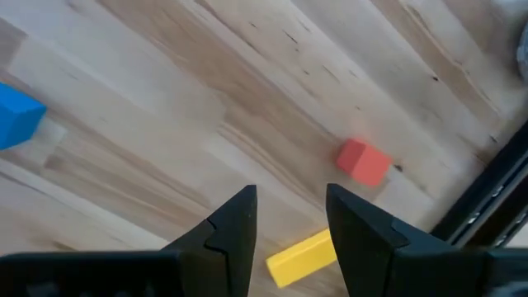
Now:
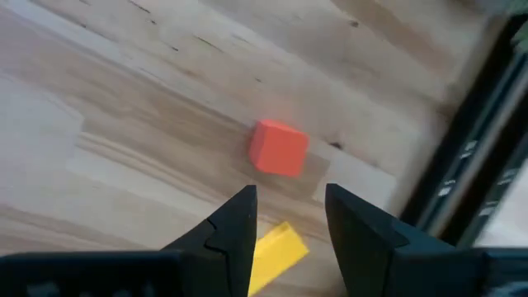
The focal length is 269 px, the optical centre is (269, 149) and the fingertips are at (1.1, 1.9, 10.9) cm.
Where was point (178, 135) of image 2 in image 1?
[289, 137]
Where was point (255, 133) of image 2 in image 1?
[345, 147]
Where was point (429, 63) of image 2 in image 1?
[481, 118]
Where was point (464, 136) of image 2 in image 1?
[498, 180]
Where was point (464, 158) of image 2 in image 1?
[493, 197]
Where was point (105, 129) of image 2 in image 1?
[239, 121]
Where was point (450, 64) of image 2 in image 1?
[497, 121]
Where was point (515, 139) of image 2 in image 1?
out of view
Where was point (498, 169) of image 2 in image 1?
[517, 211]
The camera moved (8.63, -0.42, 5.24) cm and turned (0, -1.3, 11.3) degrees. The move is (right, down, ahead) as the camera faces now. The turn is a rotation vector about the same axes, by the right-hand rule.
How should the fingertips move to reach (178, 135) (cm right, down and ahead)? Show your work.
In image 1: (289, 137)
Lens distortion: small
With the camera's turn undone = (289, 137) rotated by (0, 1.3, -11.3) degrees = (292, 133)
Disparity in x = 292 − 178 = 114 px
Pixels from centre = 292 − 269 = 23 px
Depth = (focal length × move right − pixels from centre × move ahead) ÷ disparity = (269 × 8.63 − 23 × 5.24) ÷ 114 = (2321.47 − 120.52) ÷ 114 = 2200.95 ÷ 114 = 19.3 cm
Right of the camera = (x − centre x) × depth ÷ focal length = (178 − 269) × 19.3 ÷ 269 = -6.5 cm
Down from the camera = (y − centre y) × depth ÷ focal length = (135 − 149) × 19.3 ÷ 269 = -1.0 cm
From the fingertips = (right, down, depth) − fingertips = (-6.5, -1.0, 19.3) − (1.1, 1.9, 10.9) = (-7.6, -2.9, 8.4) cm
Is that point where the fingertips would close? no
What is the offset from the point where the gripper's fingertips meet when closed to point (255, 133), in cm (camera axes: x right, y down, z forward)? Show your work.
In image 1: (345, 147)
Lens distortion: small
With the camera's turn undone = (345, 147) rotated by (0, 1.3, -11.3) degrees = (350, 131)
Disparity in x = 350 − 255 = 95 px
Pixels from centre = 350 − 269 = 81 px
Depth = (focal length × move right − pixels from centre × move ahead) ÷ disparity = (269 × 8.63 − 81 × 5.24) ÷ 95 = (2321.47 − 424.44) ÷ 95 = 1897.03 ÷ 95 = 20.0 cm
Right of the camera = (x − centre x) × depth ÷ focal length = (255 − 269) × 20.0 ÷ 269 = -1.0 cm
Down from the camera = (y − centre y) × depth ÷ focal length = (133 − 149) × 20.0 ÷ 269 = -1.2 cm
From the fingertips = (right, down, depth) − fingertips = (-1.0, -1.2, 20.0) − (1.1, 1.9, 10.9) = (-2.1, -3.1, 9.1) cm
Is that point where the fingertips would close? no
